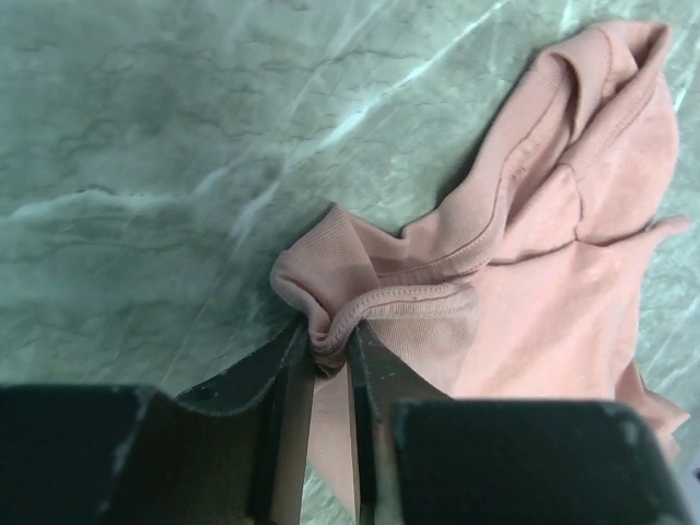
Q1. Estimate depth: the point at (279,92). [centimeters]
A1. 12.0

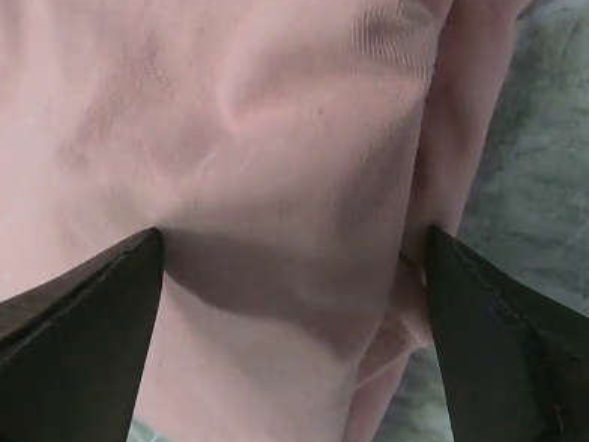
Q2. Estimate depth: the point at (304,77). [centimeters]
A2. 11.2

